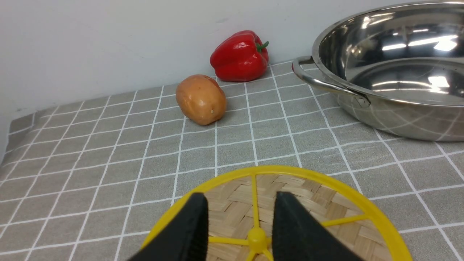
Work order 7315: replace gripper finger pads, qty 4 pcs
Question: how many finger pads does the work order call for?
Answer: It calls for 4 pcs.

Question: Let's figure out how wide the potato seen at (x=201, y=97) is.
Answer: 5.8 centimeters

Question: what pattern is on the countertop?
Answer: A grid of square tiles

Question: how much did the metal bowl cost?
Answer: Can't tell from the photo

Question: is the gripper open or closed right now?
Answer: The gripper is open, with a gap between its two fingers.

